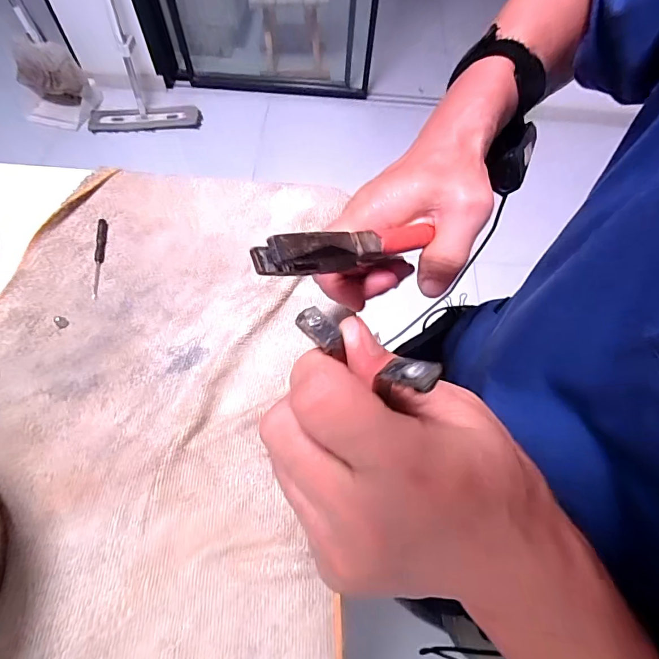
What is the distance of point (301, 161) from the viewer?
1.691 meters

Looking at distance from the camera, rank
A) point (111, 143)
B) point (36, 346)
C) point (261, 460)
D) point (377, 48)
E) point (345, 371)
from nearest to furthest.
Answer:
point (345, 371) < point (261, 460) < point (36, 346) < point (111, 143) < point (377, 48)

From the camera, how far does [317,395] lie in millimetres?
123

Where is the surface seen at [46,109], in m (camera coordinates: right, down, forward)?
(-1.067, -0.829, 1.475)

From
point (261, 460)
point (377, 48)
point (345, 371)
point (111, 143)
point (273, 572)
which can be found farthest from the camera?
point (377, 48)

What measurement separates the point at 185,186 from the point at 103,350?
0.181m

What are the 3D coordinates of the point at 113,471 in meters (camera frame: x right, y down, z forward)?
(-0.144, 0.095, 0.261)

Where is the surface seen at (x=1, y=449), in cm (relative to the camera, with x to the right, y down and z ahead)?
(-22.5, 8.2, 26.8)

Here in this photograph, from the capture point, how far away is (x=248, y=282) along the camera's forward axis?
0.338m

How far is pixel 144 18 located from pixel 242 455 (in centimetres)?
172.5

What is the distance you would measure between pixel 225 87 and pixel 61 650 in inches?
70.96

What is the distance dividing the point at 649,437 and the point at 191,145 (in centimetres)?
168.5

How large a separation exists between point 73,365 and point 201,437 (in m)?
0.117

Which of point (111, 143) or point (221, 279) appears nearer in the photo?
point (221, 279)

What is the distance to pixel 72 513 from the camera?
0.250 m

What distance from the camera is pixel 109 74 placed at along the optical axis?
1482 millimetres

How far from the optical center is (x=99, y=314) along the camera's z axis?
1.047 ft

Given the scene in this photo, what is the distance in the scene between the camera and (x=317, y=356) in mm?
138

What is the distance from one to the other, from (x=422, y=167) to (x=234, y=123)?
154.7cm

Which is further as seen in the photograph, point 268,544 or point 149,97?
point 149,97

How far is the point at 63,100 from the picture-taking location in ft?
4.902

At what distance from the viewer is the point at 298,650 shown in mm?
223

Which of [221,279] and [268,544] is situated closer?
[268,544]
